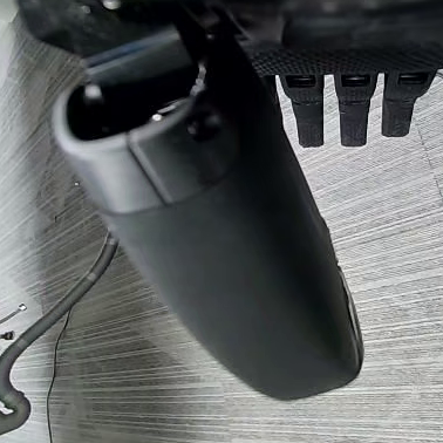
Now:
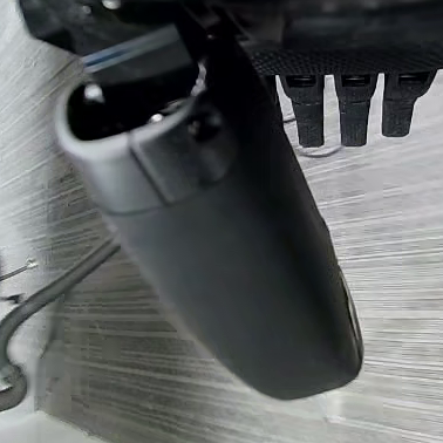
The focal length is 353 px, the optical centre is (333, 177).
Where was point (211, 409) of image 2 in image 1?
[188, 407]
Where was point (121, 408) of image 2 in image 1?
[118, 422]
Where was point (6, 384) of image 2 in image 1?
[11, 408]
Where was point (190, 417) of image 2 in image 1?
[172, 417]
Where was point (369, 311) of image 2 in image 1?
hidden
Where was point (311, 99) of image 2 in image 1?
on the gripper
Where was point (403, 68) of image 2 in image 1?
on the gripper
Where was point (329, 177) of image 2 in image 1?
hidden
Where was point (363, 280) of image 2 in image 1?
hidden
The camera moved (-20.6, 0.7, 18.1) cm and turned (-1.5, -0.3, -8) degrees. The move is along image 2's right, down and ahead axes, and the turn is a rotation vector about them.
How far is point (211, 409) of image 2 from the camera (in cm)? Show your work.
In image 1: (188, 407)
Lens distortion: small
Corrected for the turn = (188, 407) rotated by (1.5, 0.3, 8) degrees = (163, 372)
Disparity in x = 163 - 211 = -48 px
Pixels from centre = 163 - 333 = -170 px
Depth = (focal length * move right - pixels from centre * move ahead) / disparity = (353 * (-20.6) - (-170) * 18.1) / (-48) = (-7271.8 - (-3077)) / (-48) = -4194.8 / (-48) = 87.4 cm
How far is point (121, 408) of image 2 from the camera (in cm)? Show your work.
In image 1: (118, 422)
Lens distortion: small
Corrected for the turn = (118, 422) rotated by (1.5, 0.3, 8) degrees = (93, 377)
Disparity in y = 377 - 408 = -31 px
Pixels from centre = 377 - 177 = 200 px
Depth = (focal length * move down - pixels from centre * move ahead) / disparity = (353 * 0.7 - 200 * 18.1) / (-31) = (247.1 - 3620) / (-31) = -3372.9 / (-31) = 108.8 cm
